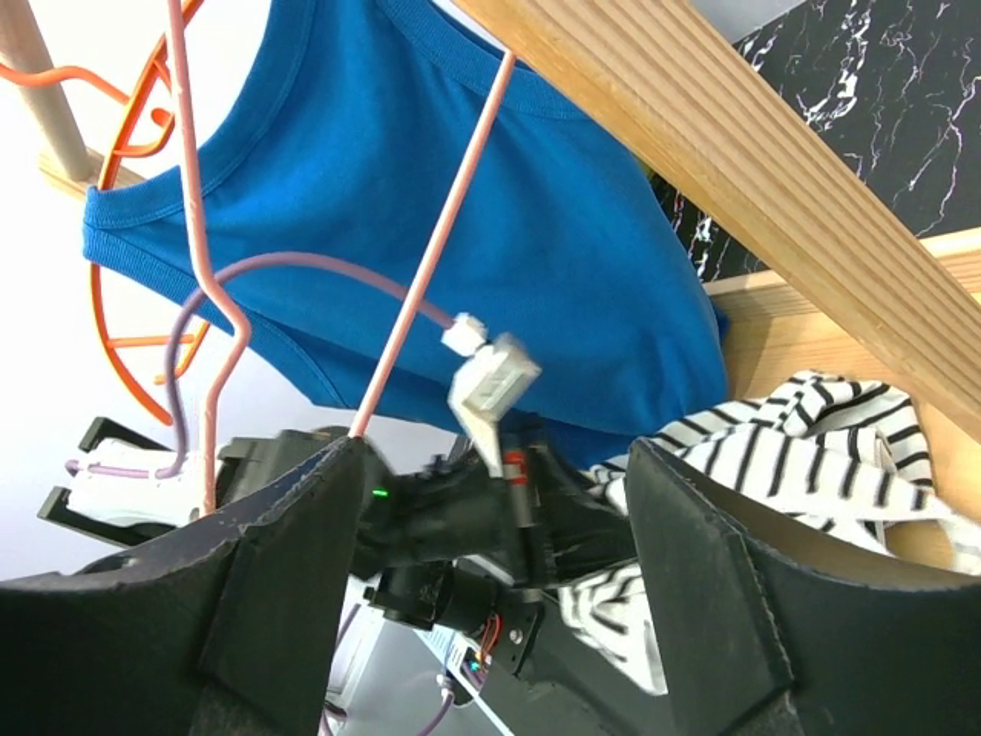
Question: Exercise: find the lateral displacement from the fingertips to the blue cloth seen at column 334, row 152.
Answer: left: 9.8 cm

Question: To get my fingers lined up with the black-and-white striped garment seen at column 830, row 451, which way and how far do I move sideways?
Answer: right: 20.5 cm

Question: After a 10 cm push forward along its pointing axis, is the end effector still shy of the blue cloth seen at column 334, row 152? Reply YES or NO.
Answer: YES

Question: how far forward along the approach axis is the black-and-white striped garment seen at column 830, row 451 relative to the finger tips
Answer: roughly 11.6 cm

